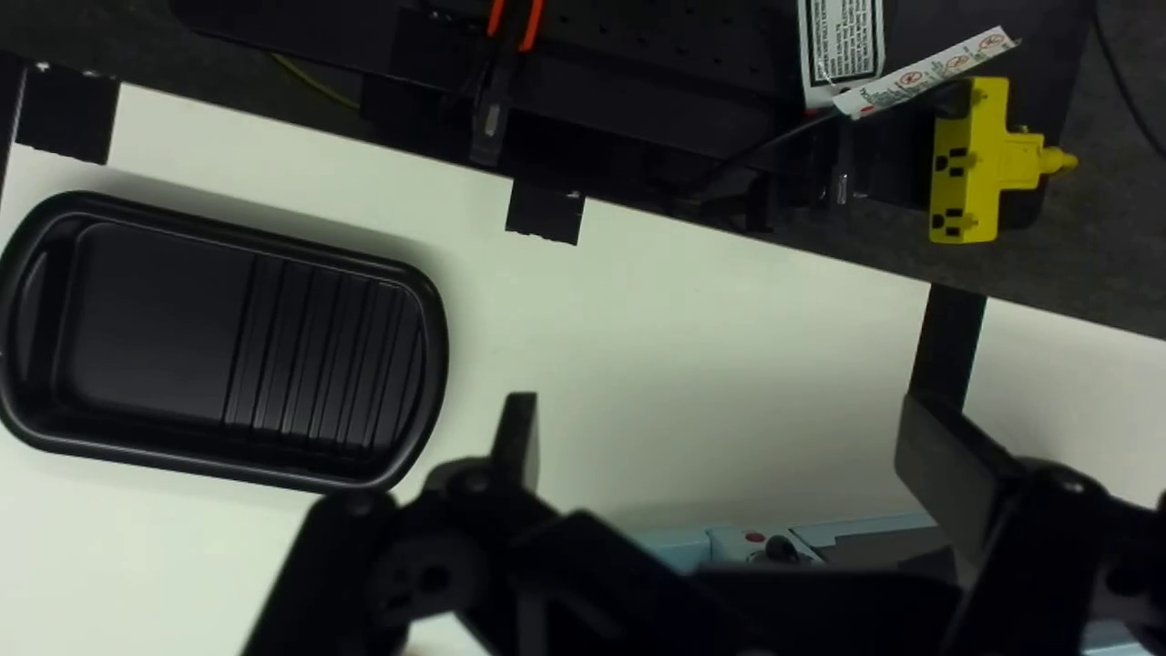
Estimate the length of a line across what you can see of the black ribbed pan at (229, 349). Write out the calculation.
True span ≈ 15.6 cm
Opposite edges: (199, 473), (236, 227)
Apparent span = √((236 − 199)² + (473 − 227)²) = 249 px
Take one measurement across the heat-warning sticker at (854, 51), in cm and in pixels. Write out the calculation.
True span ≈ 5.1 cm
Opposite edges: (802, 54), (884, 50)
Apparent span = √((884 − 802)² + (54 − 50)²) = 82 px
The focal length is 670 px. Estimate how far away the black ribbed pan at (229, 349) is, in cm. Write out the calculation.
Depth = focal length × true span / apparent span = 670 × 15.6 / 249 = 42.0 cm
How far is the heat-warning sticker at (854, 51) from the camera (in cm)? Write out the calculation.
Depth = focal length × true span / apparent span = 670 × 5.1 / 82 = 41.7 cm
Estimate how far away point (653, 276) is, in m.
0.479
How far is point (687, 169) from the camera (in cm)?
47.5
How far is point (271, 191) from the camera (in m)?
0.431
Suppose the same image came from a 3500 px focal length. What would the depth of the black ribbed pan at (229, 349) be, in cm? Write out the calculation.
Depth = focal length × true span / apparent span = 3500 × 15.6 / 249 = 219.3 cm
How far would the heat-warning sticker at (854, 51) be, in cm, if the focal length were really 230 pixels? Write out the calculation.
Depth = focal length × true span / apparent span = 230 × 5.1 / 82 = 14.3 cm
